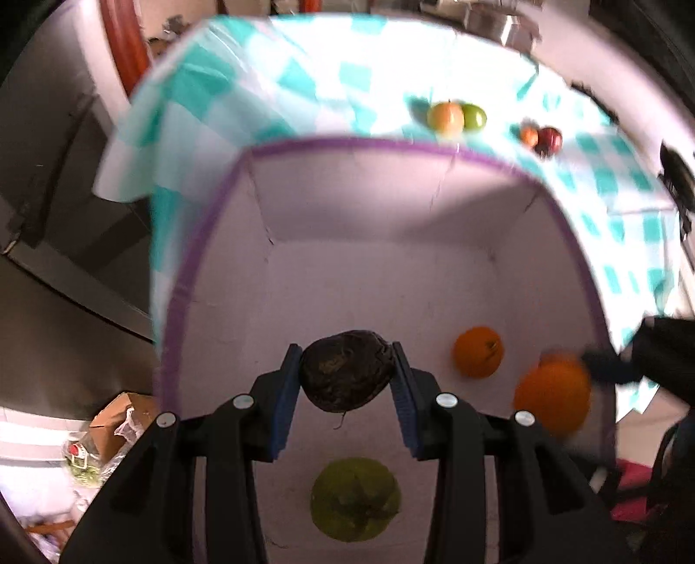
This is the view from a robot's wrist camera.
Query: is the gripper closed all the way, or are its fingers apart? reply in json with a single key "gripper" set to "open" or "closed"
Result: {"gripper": "open"}
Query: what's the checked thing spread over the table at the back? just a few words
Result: a checked tablecloth
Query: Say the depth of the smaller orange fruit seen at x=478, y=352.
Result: 19.1 cm
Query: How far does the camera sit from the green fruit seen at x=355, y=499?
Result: 12.2 cm
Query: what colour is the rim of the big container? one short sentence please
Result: the rim is purple.
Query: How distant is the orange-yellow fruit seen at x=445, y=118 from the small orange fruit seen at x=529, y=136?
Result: 23.3 cm
